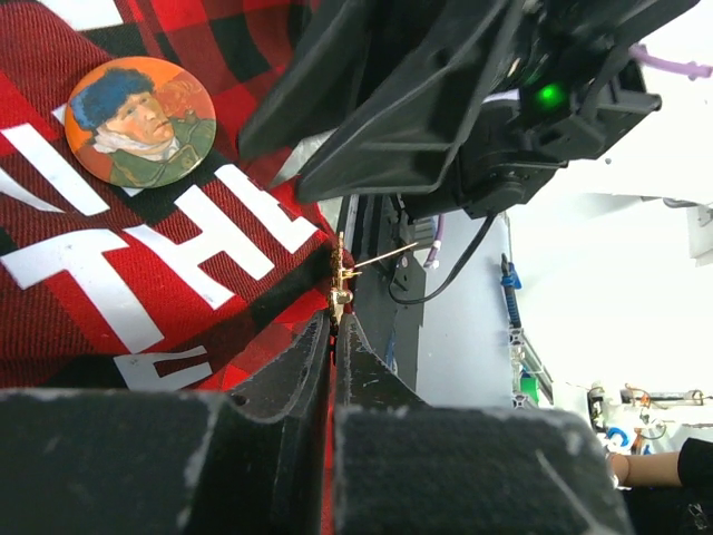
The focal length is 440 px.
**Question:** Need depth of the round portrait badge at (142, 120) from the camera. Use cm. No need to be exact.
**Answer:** Approx. 13 centimeters

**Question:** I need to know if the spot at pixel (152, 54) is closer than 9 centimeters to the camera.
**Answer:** No

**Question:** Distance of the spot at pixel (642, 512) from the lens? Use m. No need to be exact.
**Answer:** Approx. 0.87 meters

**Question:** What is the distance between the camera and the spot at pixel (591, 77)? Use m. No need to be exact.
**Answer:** Approx. 0.27 meters

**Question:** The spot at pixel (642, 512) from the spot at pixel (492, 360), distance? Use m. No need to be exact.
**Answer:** Approx. 0.54 meters

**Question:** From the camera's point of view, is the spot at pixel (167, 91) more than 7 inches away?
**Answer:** No

